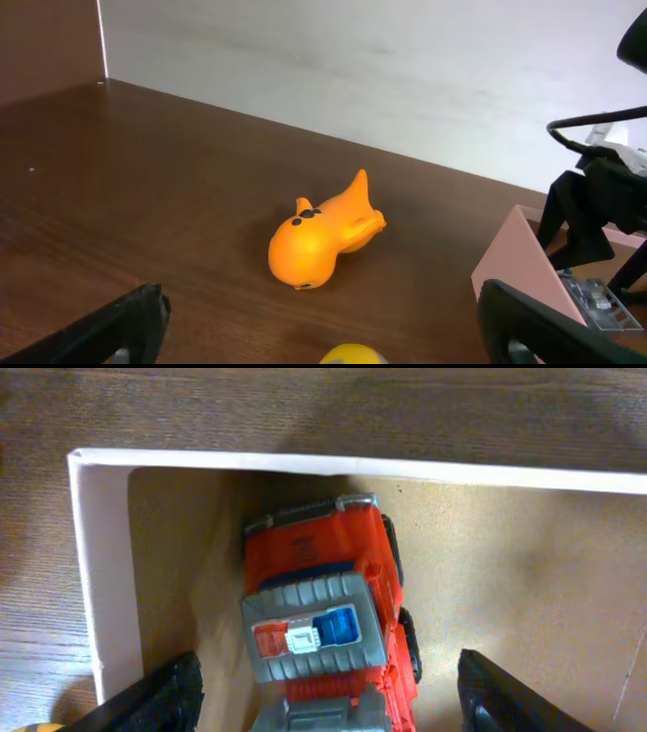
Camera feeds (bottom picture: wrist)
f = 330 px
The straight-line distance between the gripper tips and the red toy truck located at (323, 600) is 0.020 m.
